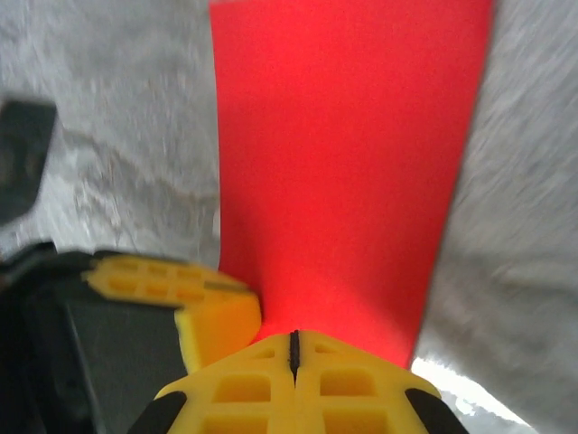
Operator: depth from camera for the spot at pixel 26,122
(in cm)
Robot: 11.3 centimeters
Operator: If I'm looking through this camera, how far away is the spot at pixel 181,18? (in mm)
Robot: 169 millimeters
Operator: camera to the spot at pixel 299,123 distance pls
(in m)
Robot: 0.124 meters
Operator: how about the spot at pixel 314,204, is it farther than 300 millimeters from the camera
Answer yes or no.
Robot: No
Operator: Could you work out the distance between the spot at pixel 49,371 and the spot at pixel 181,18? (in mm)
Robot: 158 millimeters
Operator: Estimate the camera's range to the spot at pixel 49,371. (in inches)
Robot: 4.4 inches
